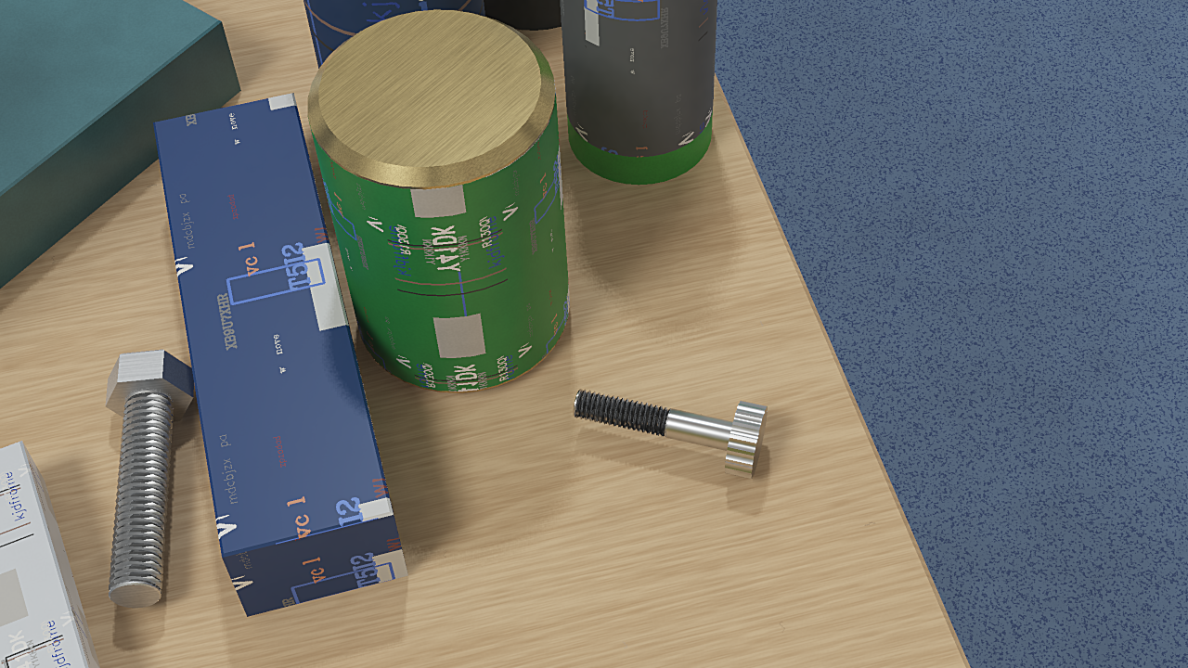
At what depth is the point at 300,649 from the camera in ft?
1.623

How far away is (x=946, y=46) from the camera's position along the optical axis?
173.9 cm

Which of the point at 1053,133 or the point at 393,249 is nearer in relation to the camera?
the point at 393,249

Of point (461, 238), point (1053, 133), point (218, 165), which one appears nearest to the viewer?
point (461, 238)

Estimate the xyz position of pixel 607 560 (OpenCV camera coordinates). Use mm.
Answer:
(4, 71, 510)

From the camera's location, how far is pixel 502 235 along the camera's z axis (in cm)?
49.0

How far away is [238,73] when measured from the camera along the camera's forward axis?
25.48 inches

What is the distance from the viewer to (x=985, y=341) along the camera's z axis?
4.930 feet

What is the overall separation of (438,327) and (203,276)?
3.24 inches

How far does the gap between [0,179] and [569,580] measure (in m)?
0.244

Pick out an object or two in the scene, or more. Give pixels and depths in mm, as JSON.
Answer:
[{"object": "can", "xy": [445, 196], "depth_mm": 468}]

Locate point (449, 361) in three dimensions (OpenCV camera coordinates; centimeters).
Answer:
(-4.7, 0.9, 53.1)

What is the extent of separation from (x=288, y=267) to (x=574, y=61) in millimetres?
124

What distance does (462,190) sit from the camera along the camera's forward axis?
18.42 inches

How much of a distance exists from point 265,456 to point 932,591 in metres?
0.207

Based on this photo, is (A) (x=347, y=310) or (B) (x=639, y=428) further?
(A) (x=347, y=310)

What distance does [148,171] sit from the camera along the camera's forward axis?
0.617m

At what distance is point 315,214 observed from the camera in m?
0.550
